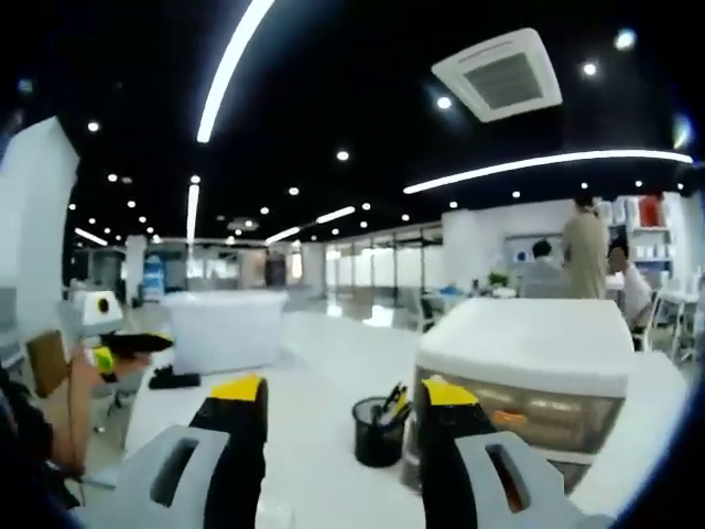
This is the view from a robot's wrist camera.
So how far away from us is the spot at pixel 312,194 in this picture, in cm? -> That's 435.8 centimeters.
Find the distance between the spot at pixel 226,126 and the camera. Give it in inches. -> Estimated at 80.2 inches.
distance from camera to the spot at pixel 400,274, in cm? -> 553.0 centimeters or so.
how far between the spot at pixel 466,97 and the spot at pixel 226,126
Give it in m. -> ~2.477 meters
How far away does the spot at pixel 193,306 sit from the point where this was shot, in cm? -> Maybe 55.2 centimeters.
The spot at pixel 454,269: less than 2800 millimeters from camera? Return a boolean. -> False
